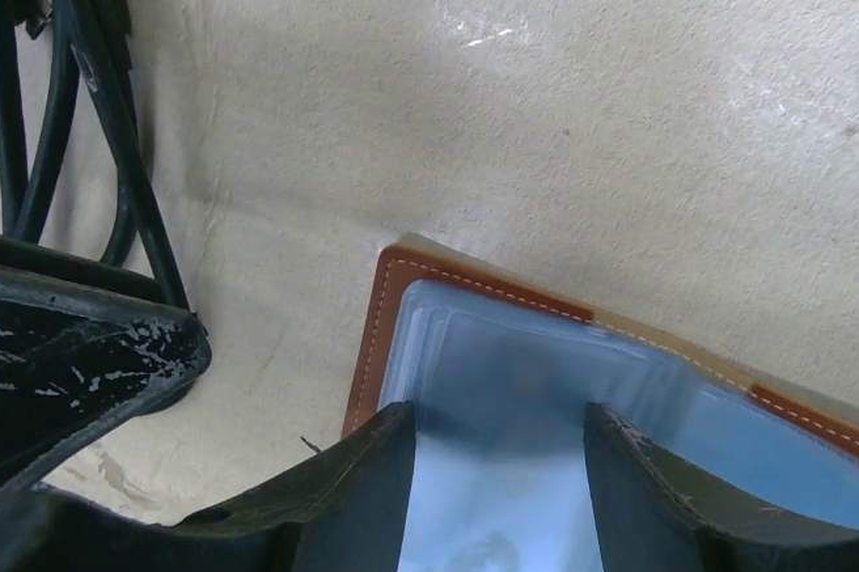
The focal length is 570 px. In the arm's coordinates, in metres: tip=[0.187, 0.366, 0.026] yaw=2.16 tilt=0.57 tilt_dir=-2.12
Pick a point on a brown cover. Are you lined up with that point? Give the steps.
Brown cover: at (417, 261)
Going straight down, the gripper lands at: (500, 421)
Error right in the picture ≈ -0.025 m
Error up in the picture ≈ 0.040 m
Picture right, in the arm's axes = (cos(yaw), sin(yaw)) = (cos(2.16), sin(2.16)) = (-0.556, 0.831)
Picture up, in the arm's axes = (-sin(yaw), cos(yaw)) = (-0.831, -0.556)
Move = error right * picture right + error up * picture up = -0.025 * (-0.556, 0.831) + 0.040 * (-0.831, -0.556) = (-0.019, -0.043) m
Goal = tip + move = (0.187, 0.366) + (-0.019, -0.043) = (0.168, 0.323) m
Length of the move = sqrt((-0.019)^2 + (-0.043)^2) = 0.047 m
Lined up (within 0.02 m)? 0.047 >= 0.02, so no
